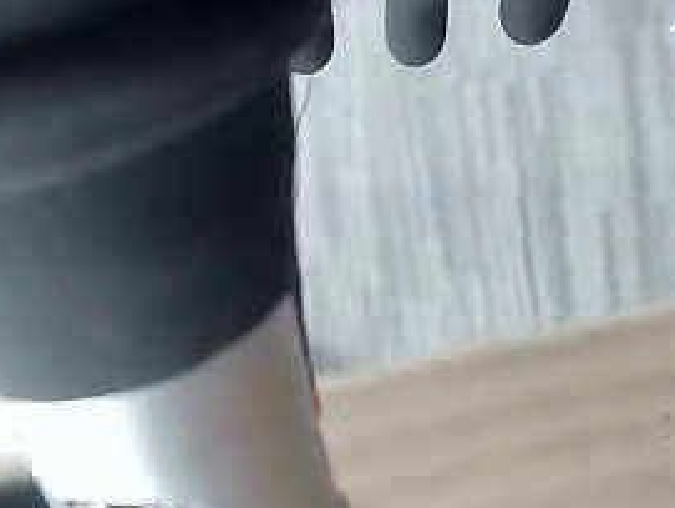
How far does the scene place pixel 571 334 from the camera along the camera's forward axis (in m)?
0.19

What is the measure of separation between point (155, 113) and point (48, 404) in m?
0.03

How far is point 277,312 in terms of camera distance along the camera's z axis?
0.07 metres

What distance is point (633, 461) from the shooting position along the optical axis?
0.621ft

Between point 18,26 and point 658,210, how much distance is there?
1.03 meters

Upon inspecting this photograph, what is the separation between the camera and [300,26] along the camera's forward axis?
0.06 metres

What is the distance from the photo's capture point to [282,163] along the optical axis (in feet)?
0.21

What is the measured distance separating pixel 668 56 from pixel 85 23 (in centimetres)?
99.1

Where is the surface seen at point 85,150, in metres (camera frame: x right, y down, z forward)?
(-0.017, -0.007, 0.050)

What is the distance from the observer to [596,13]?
1.00 meters

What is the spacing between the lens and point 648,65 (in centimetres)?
94.7

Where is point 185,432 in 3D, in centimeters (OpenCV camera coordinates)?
(-1.3, 1.5, 6.3)

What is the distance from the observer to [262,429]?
6.7 cm

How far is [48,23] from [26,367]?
2.6 cm

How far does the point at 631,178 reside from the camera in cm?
100.7

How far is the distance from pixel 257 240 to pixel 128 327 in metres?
0.01

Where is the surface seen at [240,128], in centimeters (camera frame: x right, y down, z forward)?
(-0.7, -1.0, 5.7)
